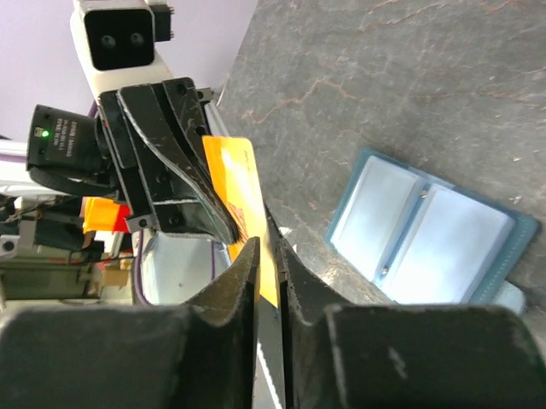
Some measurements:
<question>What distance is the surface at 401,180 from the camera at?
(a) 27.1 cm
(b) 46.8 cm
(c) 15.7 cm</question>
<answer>a</answer>
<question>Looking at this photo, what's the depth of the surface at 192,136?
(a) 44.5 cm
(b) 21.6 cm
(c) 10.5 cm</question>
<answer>b</answer>
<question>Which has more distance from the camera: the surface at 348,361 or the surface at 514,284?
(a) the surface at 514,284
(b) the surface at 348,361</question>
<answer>a</answer>
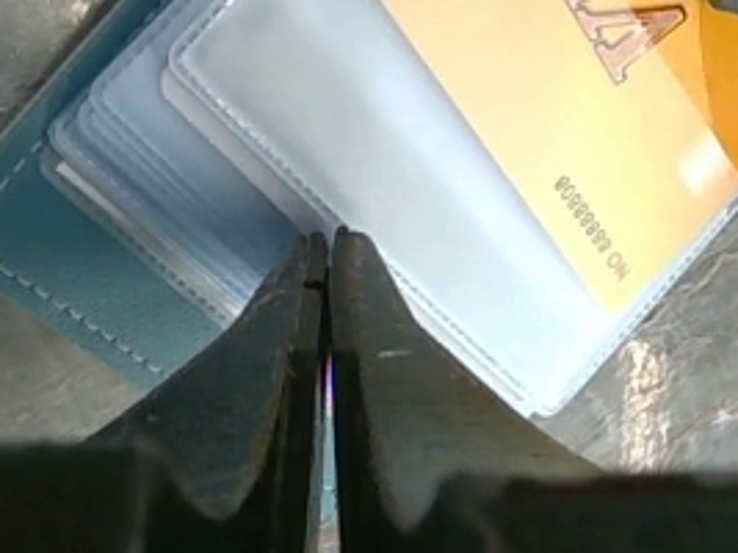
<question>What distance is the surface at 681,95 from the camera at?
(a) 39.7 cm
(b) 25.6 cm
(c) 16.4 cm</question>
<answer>c</answer>
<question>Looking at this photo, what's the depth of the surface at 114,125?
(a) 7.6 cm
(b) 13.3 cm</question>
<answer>b</answer>
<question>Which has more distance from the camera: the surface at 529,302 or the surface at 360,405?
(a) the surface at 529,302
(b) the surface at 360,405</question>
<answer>a</answer>
